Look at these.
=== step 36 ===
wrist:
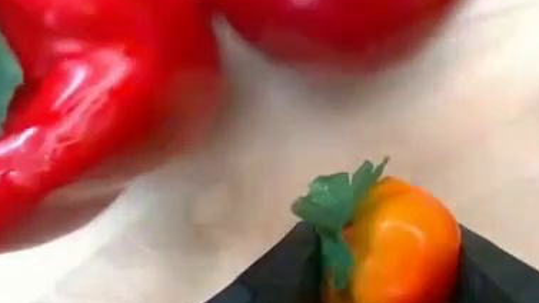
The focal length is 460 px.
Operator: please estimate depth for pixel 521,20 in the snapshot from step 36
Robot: 0.133 m
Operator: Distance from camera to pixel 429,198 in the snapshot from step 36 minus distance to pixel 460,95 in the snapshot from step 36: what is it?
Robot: -0.055 m
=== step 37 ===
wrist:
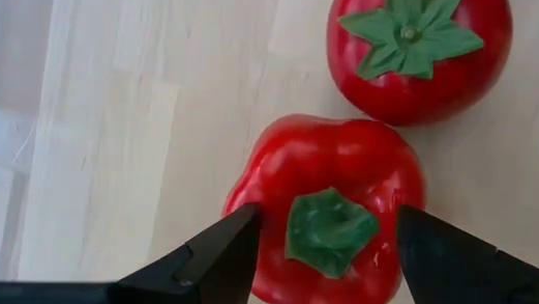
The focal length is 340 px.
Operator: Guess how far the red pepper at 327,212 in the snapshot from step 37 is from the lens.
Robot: 0.098 m
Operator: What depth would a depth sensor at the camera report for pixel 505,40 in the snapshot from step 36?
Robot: 0.135 m
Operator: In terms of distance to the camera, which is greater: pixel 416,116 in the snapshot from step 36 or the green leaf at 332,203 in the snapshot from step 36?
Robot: Pixel 416,116 in the snapshot from step 36
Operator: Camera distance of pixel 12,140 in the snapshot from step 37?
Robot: 0.214 m
